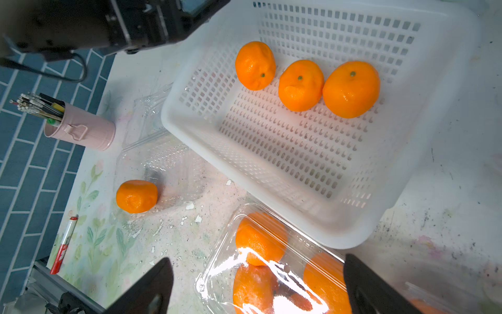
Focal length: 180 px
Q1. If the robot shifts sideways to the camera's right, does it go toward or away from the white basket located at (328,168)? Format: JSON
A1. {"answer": "toward"}

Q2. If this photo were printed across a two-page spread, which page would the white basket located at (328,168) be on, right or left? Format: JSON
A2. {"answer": "right"}

